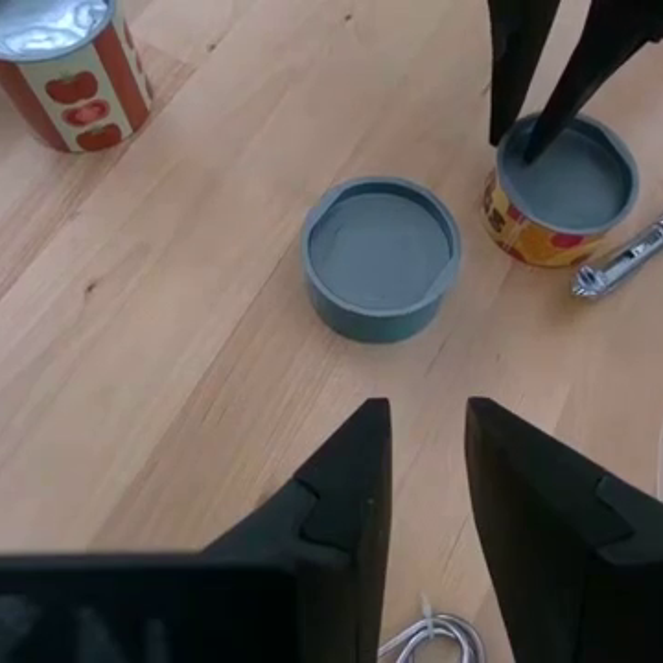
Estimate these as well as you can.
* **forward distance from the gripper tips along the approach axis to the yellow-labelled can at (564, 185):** 17.3 centimetres
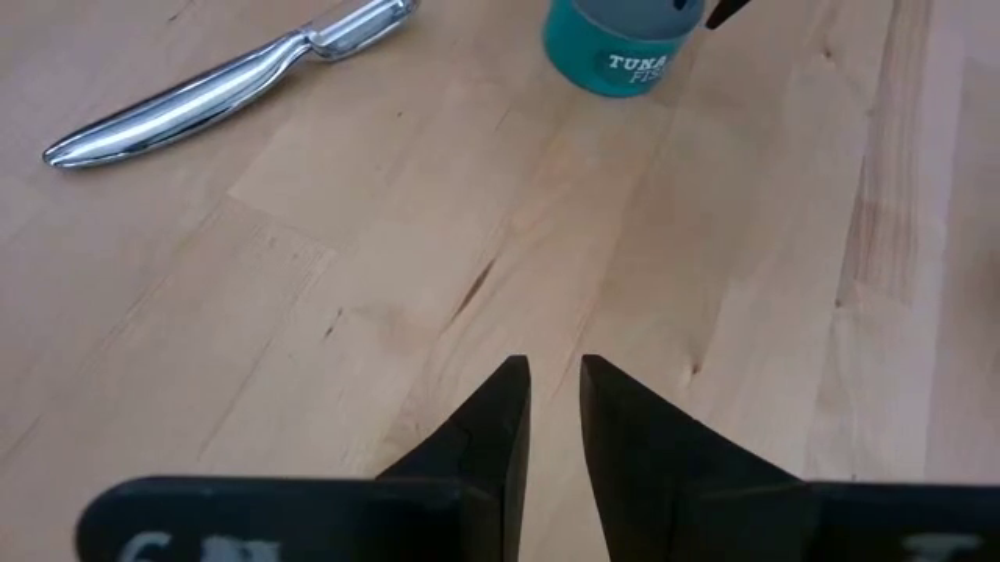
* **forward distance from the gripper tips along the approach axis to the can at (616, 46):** 13.2 centimetres
